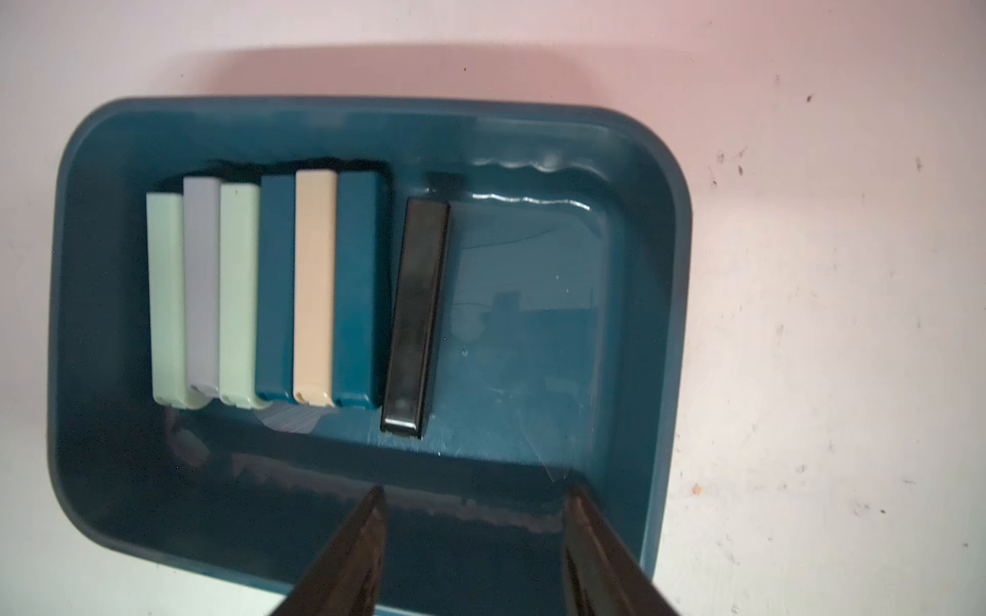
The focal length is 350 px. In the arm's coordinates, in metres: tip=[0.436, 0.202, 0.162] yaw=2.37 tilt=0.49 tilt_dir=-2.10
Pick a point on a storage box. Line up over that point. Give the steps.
Storage box: pixel (108, 479)
Where the gripper would land: (507, 388)
Gap right in the image ≈ -0.276 m
Gap up in the image ≈ -0.062 m
Image right, in the arm's axes = (cos(yaw), sin(yaw)) = (cos(2.37), sin(2.37)) = (-0.717, 0.697)
Image up, in the arm's axes = (-sin(yaw), cos(yaw)) = (-0.697, -0.717)
Move = gap right · image right + gap up · image up = -0.276 · (-0.717, 0.697) + (-0.062) · (-0.697, -0.717) = (0.241, -0.148) m
Target = tip + move = (0.436, 0.202) + (0.241, -0.148) = (0.677, 0.054) m
Length of the move = √(0.241² + (-0.148)²) = 0.283 m
Lined up before the move (within 0.02 m)? 0.283 ≥ 0.02, so no
